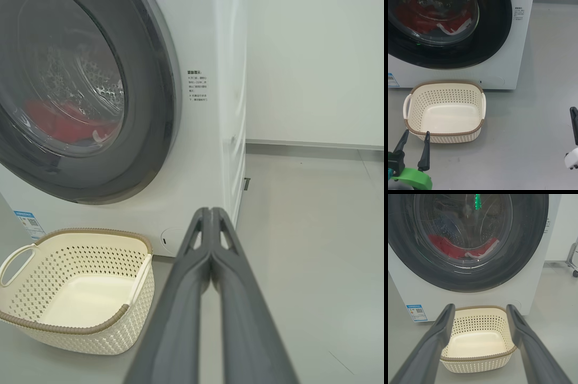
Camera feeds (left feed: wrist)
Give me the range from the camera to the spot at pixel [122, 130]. 0.480 metres
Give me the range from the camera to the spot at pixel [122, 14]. 0.368 metres
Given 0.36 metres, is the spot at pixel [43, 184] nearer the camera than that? no
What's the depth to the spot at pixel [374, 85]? 0.829 metres
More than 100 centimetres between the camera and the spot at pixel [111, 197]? no
